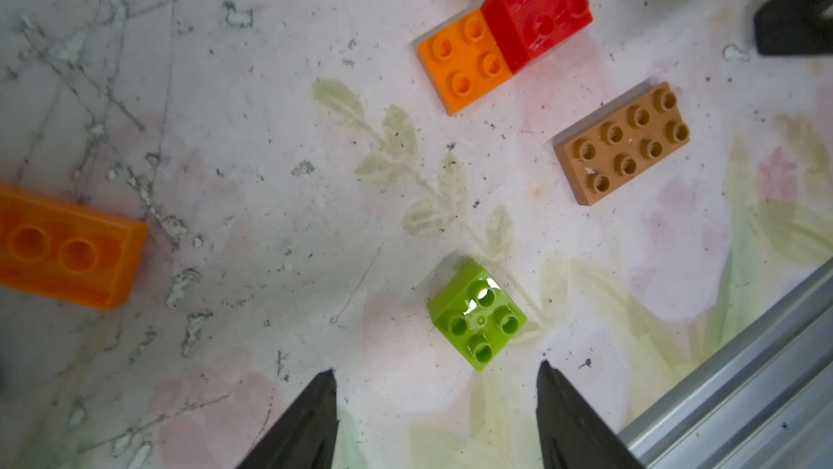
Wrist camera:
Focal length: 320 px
Question: Suppose a bug flipped the camera feed horizontally. Would the long orange brick located at (63, 247) then show up to the right or left of the green square brick located at (477, 313)?
Answer: right

Question: Which way should I slide the picture under the crop box to centre the long orange brick located at (63, 247), left or right?
Answer: right

